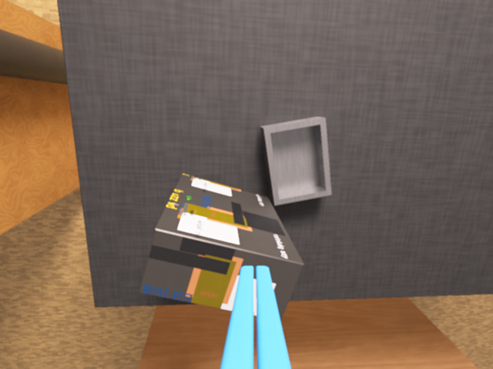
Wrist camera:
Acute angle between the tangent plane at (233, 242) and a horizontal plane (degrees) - 90 deg
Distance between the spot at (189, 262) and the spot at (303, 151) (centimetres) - 23 centimetres
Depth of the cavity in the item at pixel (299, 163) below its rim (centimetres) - 2 centimetres
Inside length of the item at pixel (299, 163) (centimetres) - 9 centimetres
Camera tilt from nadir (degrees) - 17 deg
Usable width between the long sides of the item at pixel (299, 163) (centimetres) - 6 centimetres
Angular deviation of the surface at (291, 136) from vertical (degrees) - 90 deg
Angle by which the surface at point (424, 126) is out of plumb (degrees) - 90 deg
